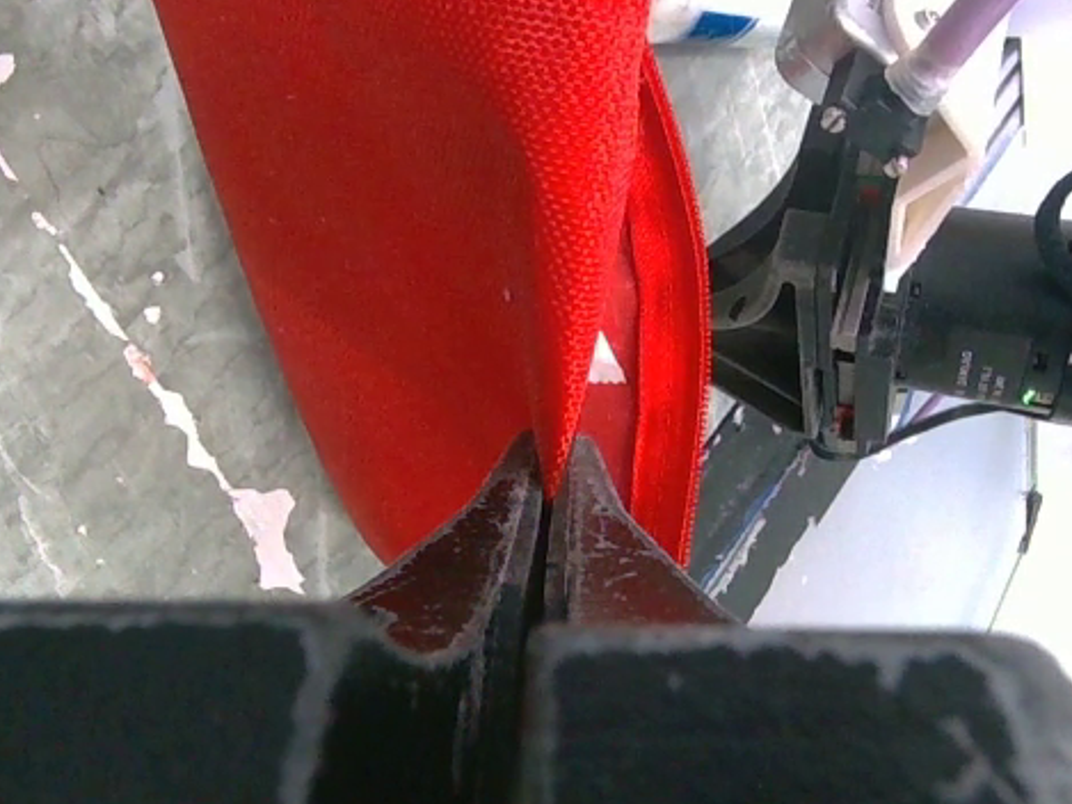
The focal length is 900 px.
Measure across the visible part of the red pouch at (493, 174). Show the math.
Physical span ≈ 9.3 cm
Edge pixels: (218, 187), (687, 166)
Apparent span = √((687 - 218)² + (187 - 166)²) = 469 px
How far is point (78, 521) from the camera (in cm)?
20.5
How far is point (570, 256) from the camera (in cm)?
10.6
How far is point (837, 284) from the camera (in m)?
0.23
